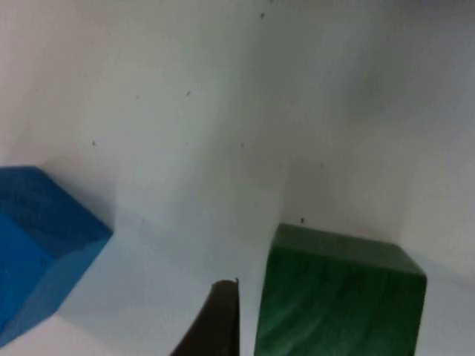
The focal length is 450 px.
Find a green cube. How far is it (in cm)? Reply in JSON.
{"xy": [344, 296], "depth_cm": 14.4}
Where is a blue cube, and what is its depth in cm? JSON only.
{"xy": [52, 239], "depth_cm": 16.9}
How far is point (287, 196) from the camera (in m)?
0.192
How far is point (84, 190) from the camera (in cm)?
20.7
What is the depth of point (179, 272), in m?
0.202
